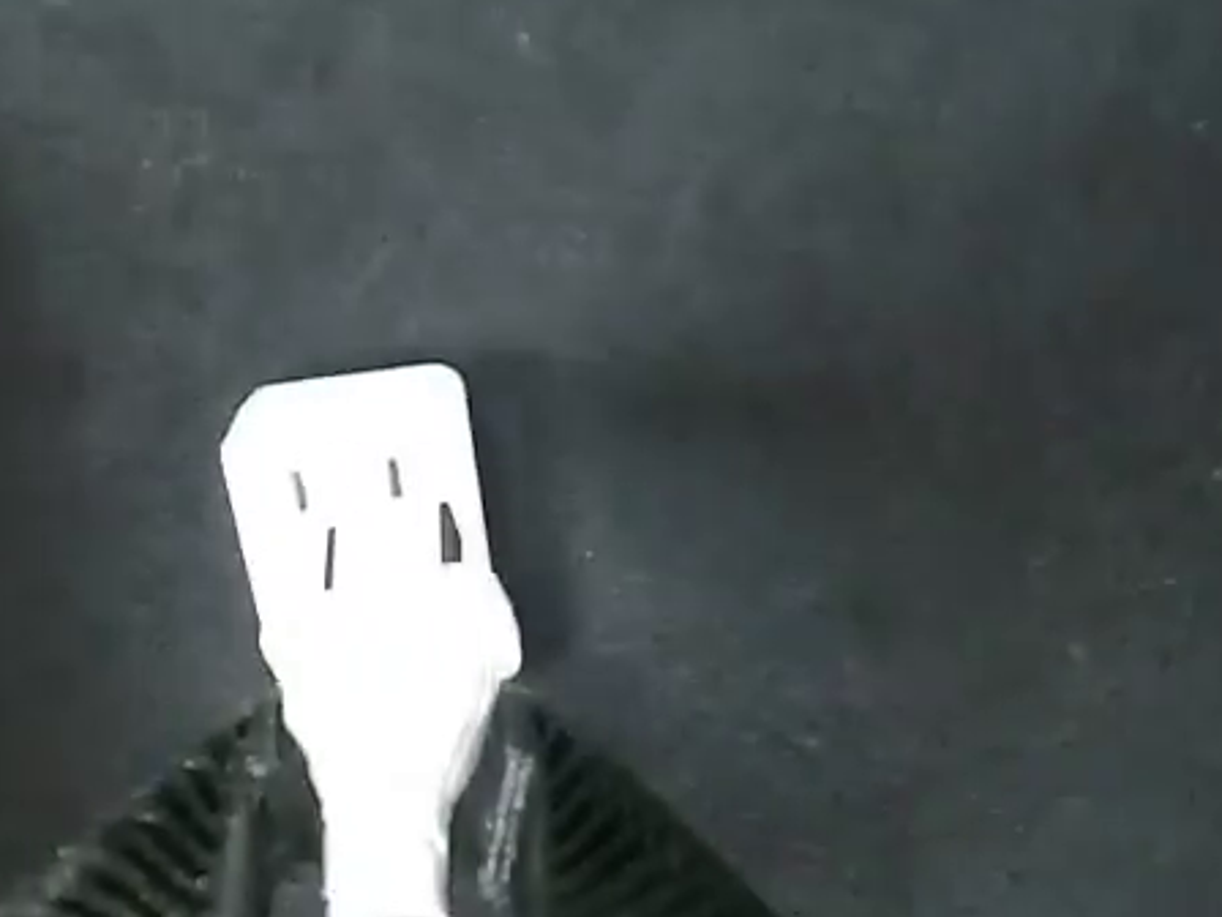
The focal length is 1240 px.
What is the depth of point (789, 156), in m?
0.151
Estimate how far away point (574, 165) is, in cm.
15.3
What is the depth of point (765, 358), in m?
0.162
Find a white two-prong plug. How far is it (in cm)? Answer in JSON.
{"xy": [388, 634], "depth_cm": 13.0}
